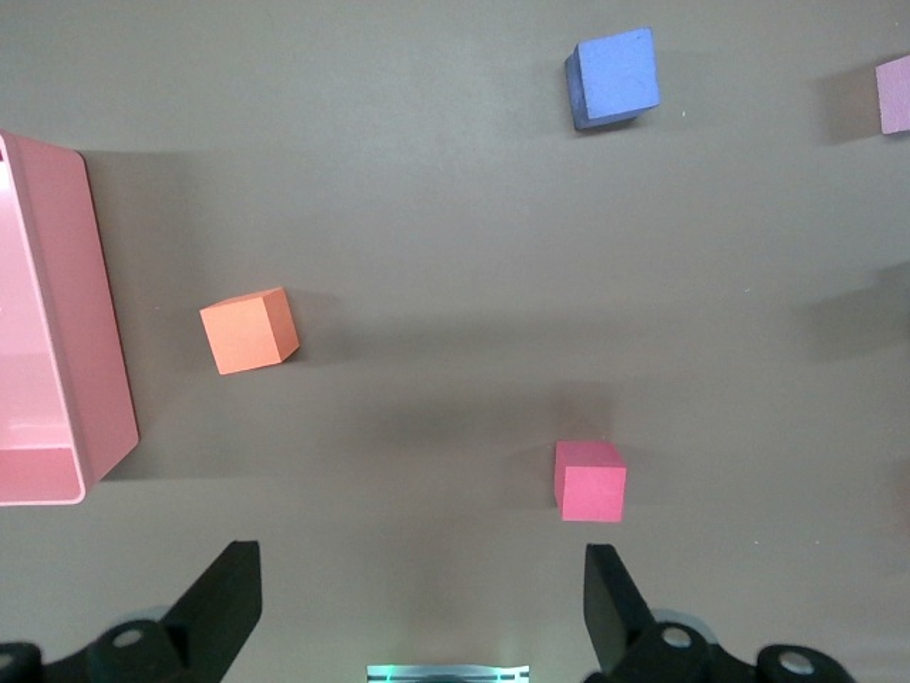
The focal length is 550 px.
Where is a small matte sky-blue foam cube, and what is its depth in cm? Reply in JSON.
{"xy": [612, 70], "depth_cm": 43.4}
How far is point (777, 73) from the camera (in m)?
0.49
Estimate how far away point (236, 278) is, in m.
0.55
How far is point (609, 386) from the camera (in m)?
0.57
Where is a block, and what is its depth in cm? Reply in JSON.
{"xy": [250, 330], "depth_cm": 49.4}
